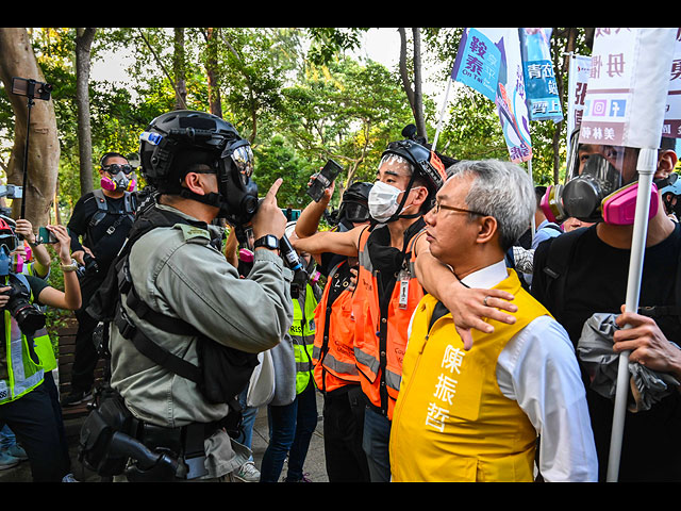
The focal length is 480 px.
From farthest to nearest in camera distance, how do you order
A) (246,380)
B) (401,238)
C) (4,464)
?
(4,464)
(401,238)
(246,380)

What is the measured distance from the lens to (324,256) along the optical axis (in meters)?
3.54

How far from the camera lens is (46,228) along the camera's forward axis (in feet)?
12.3

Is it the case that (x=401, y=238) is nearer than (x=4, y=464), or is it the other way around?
(x=401, y=238)

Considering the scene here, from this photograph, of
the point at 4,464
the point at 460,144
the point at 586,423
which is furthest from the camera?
the point at 460,144

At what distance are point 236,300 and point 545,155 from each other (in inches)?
535

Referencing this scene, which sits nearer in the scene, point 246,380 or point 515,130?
point 246,380

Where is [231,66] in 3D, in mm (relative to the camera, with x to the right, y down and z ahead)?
(-2916, -5050, 12719)

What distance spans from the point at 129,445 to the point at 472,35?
391cm

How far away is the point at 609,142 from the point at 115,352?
6.85ft

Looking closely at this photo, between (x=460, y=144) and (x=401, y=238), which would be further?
(x=460, y=144)

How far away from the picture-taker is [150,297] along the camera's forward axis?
182cm

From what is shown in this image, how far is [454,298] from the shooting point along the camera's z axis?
1608 mm

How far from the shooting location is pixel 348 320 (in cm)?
308

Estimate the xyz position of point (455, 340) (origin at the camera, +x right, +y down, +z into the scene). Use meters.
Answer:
(0.41, 0.30, 1.69)

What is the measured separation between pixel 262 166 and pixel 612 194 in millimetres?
21990

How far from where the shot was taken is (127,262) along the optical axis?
1.95 meters

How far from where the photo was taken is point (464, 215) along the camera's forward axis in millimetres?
1770

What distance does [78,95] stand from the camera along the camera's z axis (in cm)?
947

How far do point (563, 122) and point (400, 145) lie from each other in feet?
32.7

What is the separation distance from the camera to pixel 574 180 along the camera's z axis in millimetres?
1893

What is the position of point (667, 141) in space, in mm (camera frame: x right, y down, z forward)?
(1320, -461, 1919)

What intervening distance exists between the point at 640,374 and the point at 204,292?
1.54 metres
